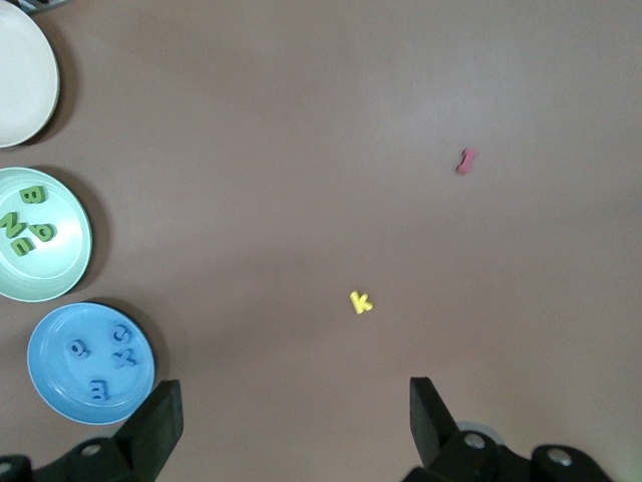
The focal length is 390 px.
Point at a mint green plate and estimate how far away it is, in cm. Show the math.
Pixel: (41, 275)
Edge pixels: (45, 174), (45, 300)
Size in the image = 300 - 174 = 126 px
True size ~ 18.4 cm
Depth = focal length * true size / size in the image = 390 * 18.4 / 126 = 57.0 cm
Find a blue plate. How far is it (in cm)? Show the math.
Pixel: (90, 356)
Edge pixels: (49, 404), (132, 321)
Size in the image = sqrt((132 - 49)**2 + (404 - 321)**2) = 117 px
True size ~ 18.5 cm
Depth = focal length * true size / size in the image = 390 * 18.5 / 117 = 61.7 cm
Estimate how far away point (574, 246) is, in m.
0.543
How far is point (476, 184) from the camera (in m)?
0.536
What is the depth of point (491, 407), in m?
0.587
